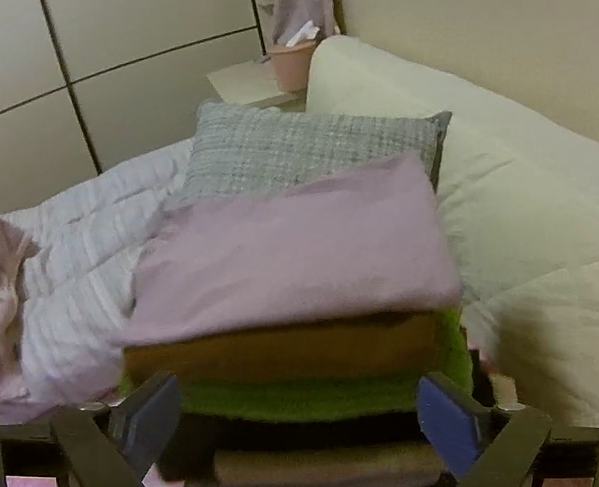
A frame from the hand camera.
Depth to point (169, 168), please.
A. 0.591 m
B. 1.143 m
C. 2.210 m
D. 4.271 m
B

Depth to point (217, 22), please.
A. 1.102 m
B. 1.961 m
B

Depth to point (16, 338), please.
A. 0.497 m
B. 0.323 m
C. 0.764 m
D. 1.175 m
C

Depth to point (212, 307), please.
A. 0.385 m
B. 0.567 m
A

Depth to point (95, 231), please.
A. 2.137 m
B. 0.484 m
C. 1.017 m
C

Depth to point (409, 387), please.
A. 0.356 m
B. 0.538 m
A

